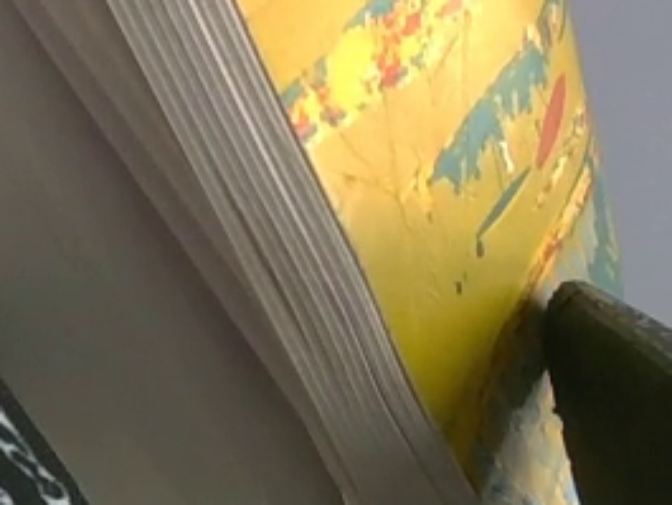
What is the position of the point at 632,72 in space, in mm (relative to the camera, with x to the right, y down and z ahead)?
(214, -131, 725)

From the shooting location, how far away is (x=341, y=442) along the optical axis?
0.377 feet

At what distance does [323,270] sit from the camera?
107 millimetres

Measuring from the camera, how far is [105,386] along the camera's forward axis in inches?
4.86

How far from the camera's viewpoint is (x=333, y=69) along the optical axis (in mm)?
109

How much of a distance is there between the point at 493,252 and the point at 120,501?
2.40 inches

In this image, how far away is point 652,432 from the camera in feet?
0.365

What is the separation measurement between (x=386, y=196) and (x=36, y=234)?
41 millimetres

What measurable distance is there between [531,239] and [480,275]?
0.018 metres

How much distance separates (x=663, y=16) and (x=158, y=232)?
0.681 metres

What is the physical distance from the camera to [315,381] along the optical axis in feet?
0.366

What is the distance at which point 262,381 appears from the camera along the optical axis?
0.116m

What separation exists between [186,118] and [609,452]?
0.067 meters

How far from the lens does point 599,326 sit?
0.423 feet

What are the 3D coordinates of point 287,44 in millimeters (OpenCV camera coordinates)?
(-5, -22, 102)

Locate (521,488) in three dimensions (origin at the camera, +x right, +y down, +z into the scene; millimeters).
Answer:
(26, 33, 144)

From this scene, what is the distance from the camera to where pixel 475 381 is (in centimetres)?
13.3
